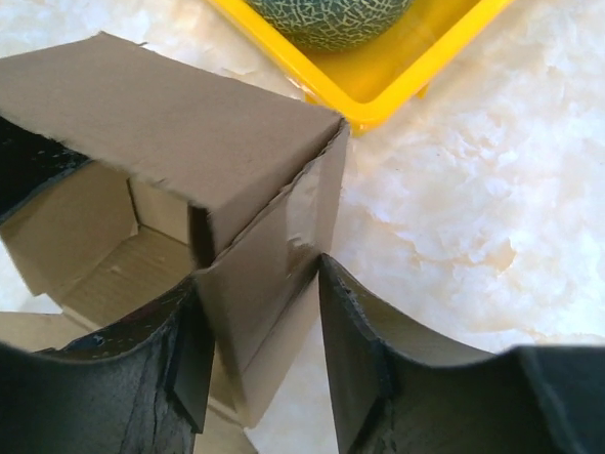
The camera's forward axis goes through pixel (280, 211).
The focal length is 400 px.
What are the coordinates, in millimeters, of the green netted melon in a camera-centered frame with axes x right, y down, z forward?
[24, -107, 207]
